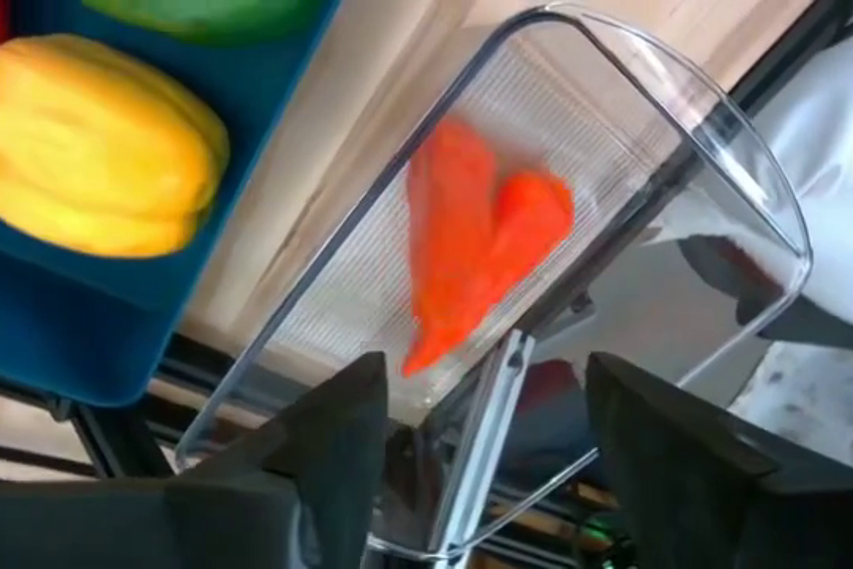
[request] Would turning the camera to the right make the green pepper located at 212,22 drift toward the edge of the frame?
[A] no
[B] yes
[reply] [B]
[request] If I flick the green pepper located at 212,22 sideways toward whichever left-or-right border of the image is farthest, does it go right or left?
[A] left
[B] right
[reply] [B]
